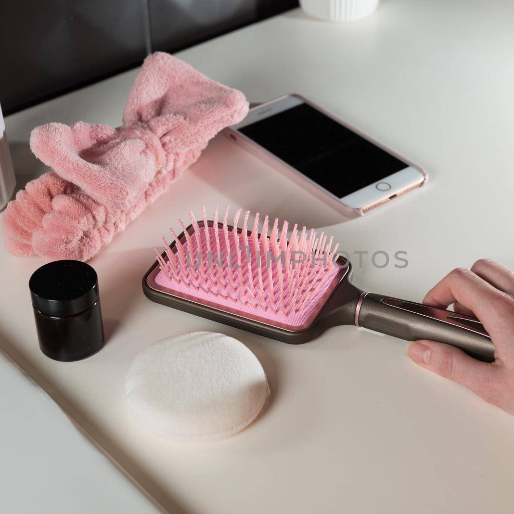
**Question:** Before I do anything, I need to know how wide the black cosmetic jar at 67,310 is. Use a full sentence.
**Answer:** Measured across, the black cosmetic jar at 67,310 comes to 3.7cm.

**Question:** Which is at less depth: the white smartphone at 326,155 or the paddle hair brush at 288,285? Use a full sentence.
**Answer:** Between the paddle hair brush at 288,285 and the white smartphone at 326,155, the nearer to the camera turns out to be the paddle hair brush.

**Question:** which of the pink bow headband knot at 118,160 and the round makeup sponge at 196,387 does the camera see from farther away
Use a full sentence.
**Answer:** Depth comparison of the pink bow headband knot at 118,160 and the round makeup sponge at 196,387: the farther is the pink bow headband knot.

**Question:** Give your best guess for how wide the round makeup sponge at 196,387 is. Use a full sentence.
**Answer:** The round makeup sponge at 196,387 is roughly 7.6cm across.

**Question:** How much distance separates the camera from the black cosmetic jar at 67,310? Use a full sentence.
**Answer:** Relative to the camera, the black cosmetic jar at 67,310 sits at a depth of 63.6cm.

